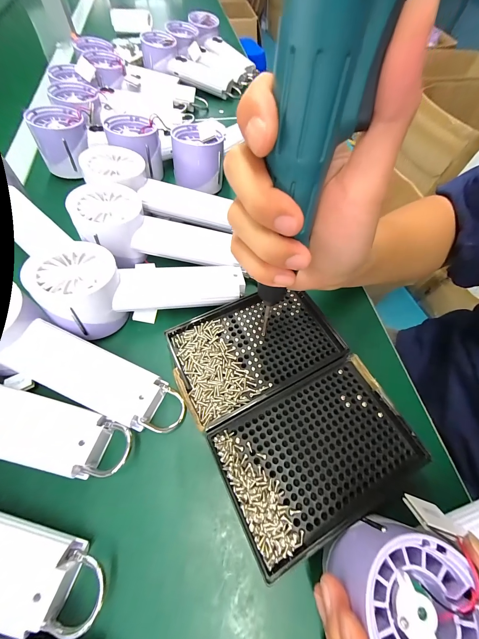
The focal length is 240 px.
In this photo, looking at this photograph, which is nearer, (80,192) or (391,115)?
(391,115)

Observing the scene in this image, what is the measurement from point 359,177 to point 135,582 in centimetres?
28.1

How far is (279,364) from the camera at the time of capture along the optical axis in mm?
211

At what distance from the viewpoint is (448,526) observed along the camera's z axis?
135mm

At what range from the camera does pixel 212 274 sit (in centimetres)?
23.8

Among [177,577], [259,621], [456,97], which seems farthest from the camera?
[456,97]

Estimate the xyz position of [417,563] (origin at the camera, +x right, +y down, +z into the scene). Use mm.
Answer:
(92, 126, 125)

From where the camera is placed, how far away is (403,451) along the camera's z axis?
0.18m

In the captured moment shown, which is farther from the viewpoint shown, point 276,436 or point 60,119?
point 60,119

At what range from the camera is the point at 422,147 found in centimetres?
115.2

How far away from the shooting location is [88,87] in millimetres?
344

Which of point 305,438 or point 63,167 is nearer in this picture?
point 305,438

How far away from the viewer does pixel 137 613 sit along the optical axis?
155 millimetres

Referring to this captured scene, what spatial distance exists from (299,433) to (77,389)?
0.17m

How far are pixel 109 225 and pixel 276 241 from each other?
17.3 cm

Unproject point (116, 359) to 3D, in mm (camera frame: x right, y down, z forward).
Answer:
(-100, 32, 196)

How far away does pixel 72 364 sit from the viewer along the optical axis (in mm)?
190

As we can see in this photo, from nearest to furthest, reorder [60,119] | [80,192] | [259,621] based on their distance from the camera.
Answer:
[259,621] → [80,192] → [60,119]

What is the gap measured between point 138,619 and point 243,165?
10.84 inches

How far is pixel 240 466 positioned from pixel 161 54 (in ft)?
2.10

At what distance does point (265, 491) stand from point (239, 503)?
0.02 meters

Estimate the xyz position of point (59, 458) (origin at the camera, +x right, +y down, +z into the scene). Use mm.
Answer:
(-120, 93, 162)

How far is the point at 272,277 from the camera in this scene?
0.15 m
